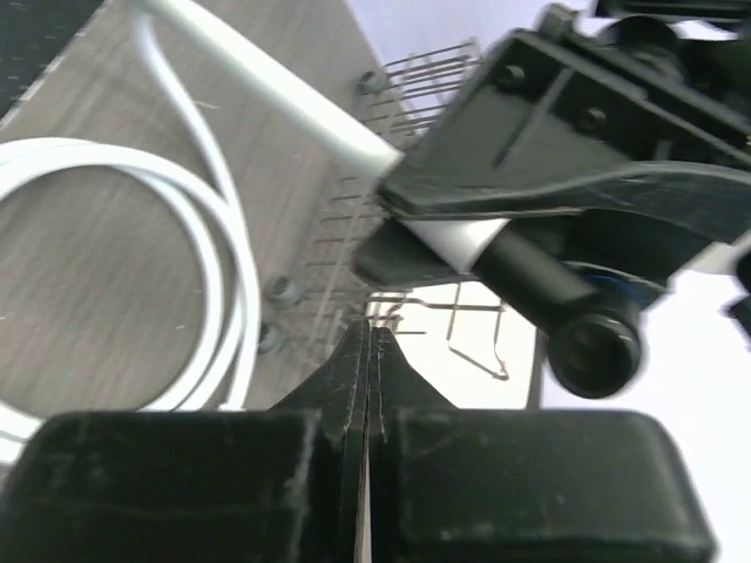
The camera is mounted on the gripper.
Could you tell me how far to the left or right the white hose is from the fingers? Roughly is fine. left by 21 centimeters
If the end effector travels 11 centimeters straight along where it's pointed, does it stop short of the white hose? (yes/no) yes
